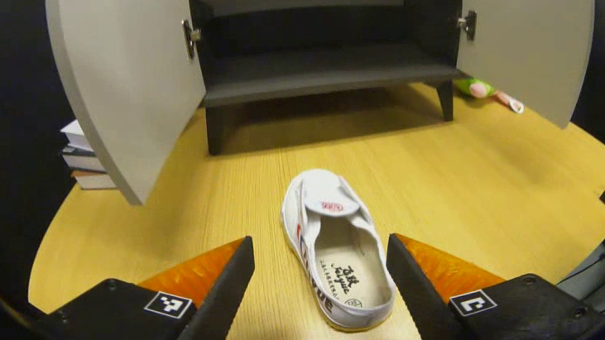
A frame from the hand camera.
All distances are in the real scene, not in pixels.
How far off is the spot at pixel (x=232, y=16) from the spot at pixel (x=99, y=117)?

52.9 centimeters

Can you see whether the spot at pixel (x=163, y=194) or the spot at pixel (x=232, y=16) is farther from the camera?

the spot at pixel (x=232, y=16)

How far does the camera sit from the spot at pixel (x=99, y=117)?

14.1 centimeters

Based on this photo, what's the distance between the spot at pixel (x=173, y=31) and the spot at pixel (x=383, y=60)?

36.7 centimeters

How far is the spot at pixel (x=383, y=60) from me, looking through this camera?

43.6 centimeters

Figure out whether the spot at pixel (x=325, y=62) or the spot at pixel (x=173, y=31) is nearer the camera.

the spot at pixel (x=173, y=31)

Distance between the spot at pixel (x=163, y=194) and the spot at pixel (x=499, y=107) please

72.8 centimeters

Depth to the spot at pixel (x=499, y=107), please.

48.7 centimeters

